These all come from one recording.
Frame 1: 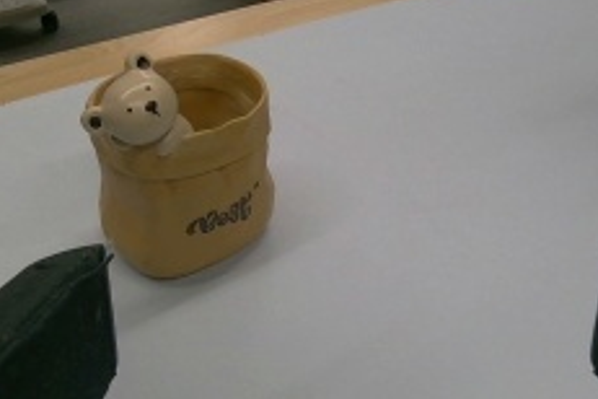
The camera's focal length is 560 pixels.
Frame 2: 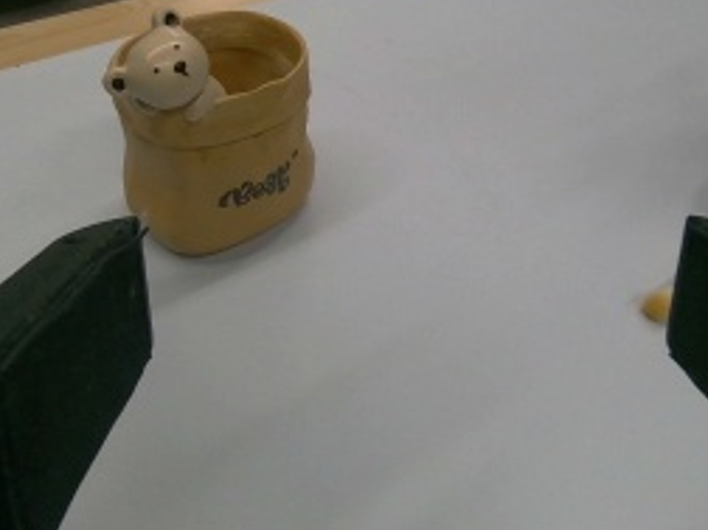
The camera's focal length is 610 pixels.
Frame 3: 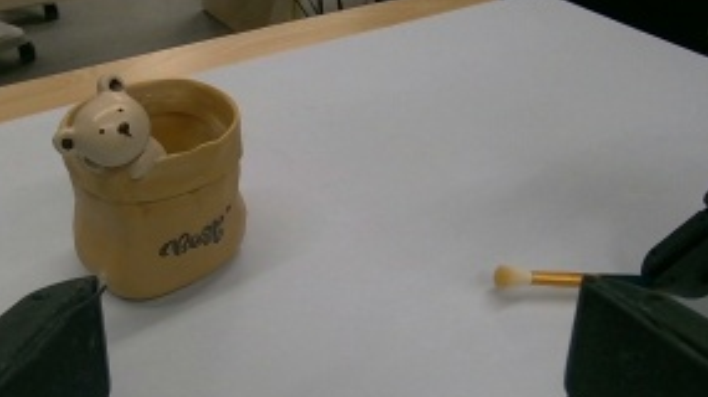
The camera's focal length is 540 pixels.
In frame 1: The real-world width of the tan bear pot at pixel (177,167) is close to 7.3 cm.
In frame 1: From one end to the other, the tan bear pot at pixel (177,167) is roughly 10.2 cm.
